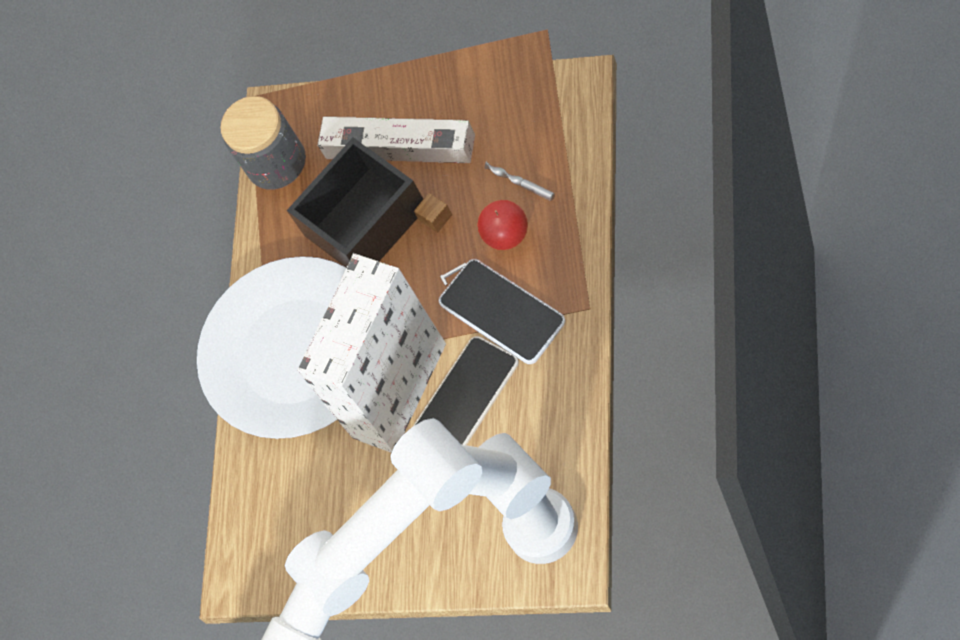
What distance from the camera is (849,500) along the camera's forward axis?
310.5 cm

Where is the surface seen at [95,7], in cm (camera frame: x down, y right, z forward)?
(-56.7, -69.8, 379.4)

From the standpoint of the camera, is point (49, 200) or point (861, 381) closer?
point (861, 381)

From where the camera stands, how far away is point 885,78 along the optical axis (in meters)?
3.37

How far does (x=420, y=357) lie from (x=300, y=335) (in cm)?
19.4

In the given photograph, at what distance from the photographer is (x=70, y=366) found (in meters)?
3.51

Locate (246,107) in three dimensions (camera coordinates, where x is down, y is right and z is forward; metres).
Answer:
(-0.274, -0.301, 2.695)

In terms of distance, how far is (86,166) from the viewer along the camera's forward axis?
3660mm

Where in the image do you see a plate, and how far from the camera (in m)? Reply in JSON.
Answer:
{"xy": [267, 347], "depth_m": 2.676}

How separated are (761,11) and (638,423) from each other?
0.85 metres

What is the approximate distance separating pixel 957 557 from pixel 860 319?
1.327ft

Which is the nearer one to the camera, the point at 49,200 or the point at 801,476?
the point at 801,476

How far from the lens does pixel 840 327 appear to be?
3.22 meters

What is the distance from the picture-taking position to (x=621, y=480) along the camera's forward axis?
125.98 inches

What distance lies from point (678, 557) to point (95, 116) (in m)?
1.34

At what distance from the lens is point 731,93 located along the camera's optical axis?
2152 millimetres

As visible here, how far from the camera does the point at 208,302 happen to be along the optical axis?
3.49m

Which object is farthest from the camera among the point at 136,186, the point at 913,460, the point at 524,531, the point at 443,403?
the point at 136,186
